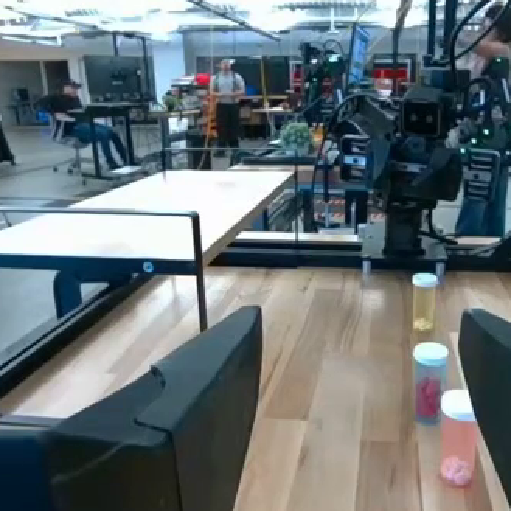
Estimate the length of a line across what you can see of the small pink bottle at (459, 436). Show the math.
Actual size ≈ 6.4 cm
Opposite edges: (458, 486), (460, 390)
Size in the image = √((460 − 458)² + (486 − 390)²) = 96 px
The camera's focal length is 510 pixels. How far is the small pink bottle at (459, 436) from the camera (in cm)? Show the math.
Depth = focal length × actual size ÷ size in the image = 510 × 6.4 ÷ 96 = 34.0 cm
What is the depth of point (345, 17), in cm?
406.4
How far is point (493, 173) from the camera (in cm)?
57.4
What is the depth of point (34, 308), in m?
2.694
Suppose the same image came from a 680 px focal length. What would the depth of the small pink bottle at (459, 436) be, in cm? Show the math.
Depth = focal length × actual size ÷ size in the image = 680 × 6.4 ÷ 96 = 45.3 cm
